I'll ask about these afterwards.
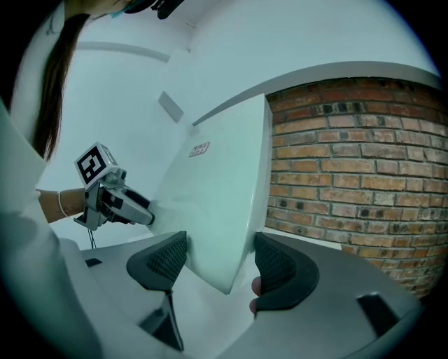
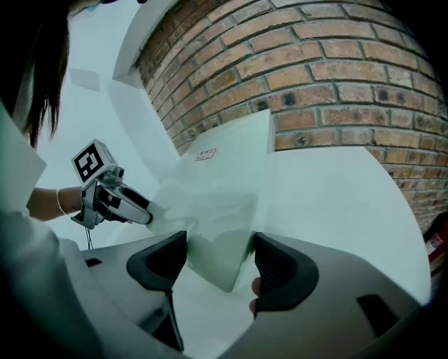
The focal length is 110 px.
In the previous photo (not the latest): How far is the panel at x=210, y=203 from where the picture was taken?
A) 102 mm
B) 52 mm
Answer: A
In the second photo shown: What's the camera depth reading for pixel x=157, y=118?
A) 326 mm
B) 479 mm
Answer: B
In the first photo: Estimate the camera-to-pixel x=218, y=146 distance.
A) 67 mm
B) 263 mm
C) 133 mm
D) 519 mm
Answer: C
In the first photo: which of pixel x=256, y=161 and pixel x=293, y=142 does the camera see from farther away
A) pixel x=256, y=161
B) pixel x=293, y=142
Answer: B
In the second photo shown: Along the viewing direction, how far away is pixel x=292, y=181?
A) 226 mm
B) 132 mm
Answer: A
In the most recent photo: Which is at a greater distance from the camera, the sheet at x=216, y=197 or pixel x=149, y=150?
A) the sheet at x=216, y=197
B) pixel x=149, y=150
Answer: B
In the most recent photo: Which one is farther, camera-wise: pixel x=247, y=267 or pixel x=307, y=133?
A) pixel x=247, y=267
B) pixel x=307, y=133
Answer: B
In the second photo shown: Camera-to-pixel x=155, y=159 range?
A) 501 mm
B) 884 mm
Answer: A
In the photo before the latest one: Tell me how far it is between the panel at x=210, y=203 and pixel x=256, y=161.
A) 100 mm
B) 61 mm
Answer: B
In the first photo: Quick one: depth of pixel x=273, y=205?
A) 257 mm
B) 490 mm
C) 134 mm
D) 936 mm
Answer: B
